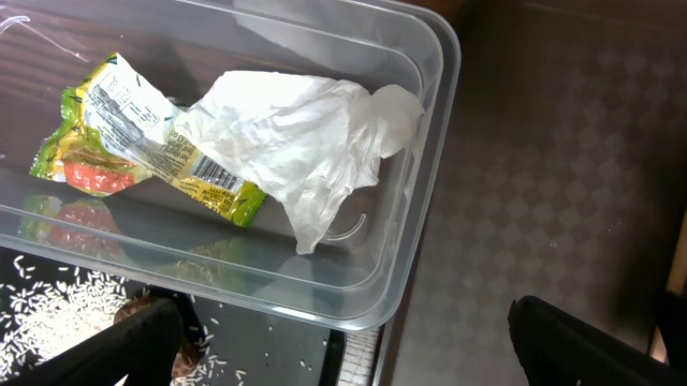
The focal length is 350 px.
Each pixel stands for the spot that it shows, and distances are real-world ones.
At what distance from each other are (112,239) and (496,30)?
0.258 metres

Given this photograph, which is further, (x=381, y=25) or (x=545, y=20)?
(x=545, y=20)

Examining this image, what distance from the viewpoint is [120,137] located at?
207 millimetres

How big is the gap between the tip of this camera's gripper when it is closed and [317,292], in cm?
7.1

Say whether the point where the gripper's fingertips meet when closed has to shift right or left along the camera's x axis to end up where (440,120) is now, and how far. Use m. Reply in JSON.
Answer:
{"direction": "right", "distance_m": 0.038}

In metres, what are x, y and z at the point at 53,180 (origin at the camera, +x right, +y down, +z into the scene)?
(-0.199, -0.009, 0.234)

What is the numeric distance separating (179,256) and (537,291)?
21.9 centimetres

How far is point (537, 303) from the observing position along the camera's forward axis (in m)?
0.086

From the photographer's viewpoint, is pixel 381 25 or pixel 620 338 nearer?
pixel 381 25

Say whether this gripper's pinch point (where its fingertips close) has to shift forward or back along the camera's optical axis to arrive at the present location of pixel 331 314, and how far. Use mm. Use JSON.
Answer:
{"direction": "forward", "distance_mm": 47}

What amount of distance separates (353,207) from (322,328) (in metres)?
0.085

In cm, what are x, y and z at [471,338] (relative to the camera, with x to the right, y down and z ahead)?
(8.4, 9.6, 23.1)

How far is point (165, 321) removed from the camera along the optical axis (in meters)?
0.088

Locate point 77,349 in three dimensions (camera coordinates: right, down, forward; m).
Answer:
(-0.051, 0.029, 0.065)

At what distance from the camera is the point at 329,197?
0.685 ft

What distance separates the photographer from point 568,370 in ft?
0.240

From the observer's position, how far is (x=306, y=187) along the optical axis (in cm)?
20.7

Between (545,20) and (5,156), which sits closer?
(545,20)

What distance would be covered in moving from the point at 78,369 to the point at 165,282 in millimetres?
86

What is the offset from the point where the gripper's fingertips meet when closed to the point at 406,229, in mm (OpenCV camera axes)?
(25, -19, 43)

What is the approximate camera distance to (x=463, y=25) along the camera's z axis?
0.739ft

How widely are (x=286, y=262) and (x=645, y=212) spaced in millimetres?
232

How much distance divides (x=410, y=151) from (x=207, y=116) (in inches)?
5.18

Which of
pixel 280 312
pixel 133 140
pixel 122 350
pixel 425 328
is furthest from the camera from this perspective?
pixel 425 328

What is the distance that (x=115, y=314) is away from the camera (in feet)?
0.789

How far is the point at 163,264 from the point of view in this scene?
0.515 ft

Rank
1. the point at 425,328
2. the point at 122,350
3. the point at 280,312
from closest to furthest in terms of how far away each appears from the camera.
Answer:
the point at 122,350
the point at 280,312
the point at 425,328
